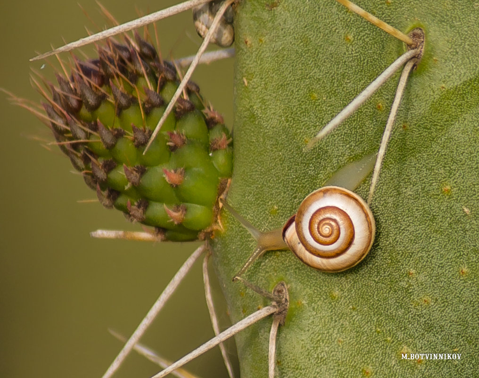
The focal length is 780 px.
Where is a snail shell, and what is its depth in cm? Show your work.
Position in the image: (330, 229)
Endpoints: (287, 244), (371, 214)
Span in pixels = √((371 - 287)² + (244 - 214)²) = 89 px
Actual span ≈ 1.3 cm
Distance = focal length × actual span / span in pixels = 780 × 1.3 / 89 = 11.4 cm
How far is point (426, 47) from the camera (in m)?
0.117
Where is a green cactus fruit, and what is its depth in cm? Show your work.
Position in the image: (125, 131)
Endpoints: (75, 59), (215, 228)
Span in pixels = √((215 - 75)² + (228 - 59)²) = 219 px
Actual span ≈ 3.7 cm
Distance = focal length × actual span / span in pixels = 780 × 3.7 / 219 = 13.2 cm
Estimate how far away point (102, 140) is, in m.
0.129
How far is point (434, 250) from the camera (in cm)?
11.8
